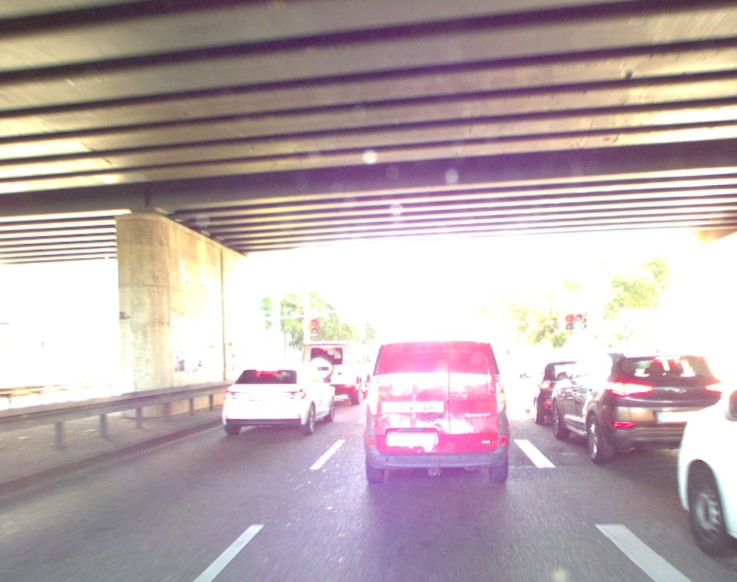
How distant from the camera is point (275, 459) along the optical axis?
31.3 ft

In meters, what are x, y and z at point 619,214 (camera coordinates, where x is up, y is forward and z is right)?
(2.07, 17.44, 7.04)

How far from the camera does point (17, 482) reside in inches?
297

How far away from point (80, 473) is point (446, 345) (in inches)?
204

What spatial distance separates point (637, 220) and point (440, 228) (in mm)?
5737

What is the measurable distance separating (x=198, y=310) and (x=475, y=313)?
64.3 meters

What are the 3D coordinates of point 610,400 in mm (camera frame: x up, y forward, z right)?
(-1447, 8160, 3261)

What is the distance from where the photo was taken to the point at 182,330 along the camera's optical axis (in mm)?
16371

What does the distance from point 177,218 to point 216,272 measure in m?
2.27

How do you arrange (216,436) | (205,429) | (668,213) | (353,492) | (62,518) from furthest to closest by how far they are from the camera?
1. (668,213)
2. (205,429)
3. (216,436)
4. (353,492)
5. (62,518)

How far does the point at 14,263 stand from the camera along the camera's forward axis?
25493mm

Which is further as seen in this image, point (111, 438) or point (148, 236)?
point (148, 236)

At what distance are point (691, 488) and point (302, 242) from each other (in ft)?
58.1

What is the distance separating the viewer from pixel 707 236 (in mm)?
20322

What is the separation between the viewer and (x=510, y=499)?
21.8ft

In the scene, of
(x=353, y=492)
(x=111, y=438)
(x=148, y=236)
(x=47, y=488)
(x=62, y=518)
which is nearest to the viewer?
(x=62, y=518)

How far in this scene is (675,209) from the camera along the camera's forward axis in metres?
16.8

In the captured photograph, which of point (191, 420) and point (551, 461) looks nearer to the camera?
point (551, 461)

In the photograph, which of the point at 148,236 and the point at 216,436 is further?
the point at 148,236

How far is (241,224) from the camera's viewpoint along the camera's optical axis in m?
18.9

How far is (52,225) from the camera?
18.1 m

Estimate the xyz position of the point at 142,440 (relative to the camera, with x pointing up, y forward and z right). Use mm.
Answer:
(-2540, 10918, -3791)

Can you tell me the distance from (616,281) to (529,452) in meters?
64.5
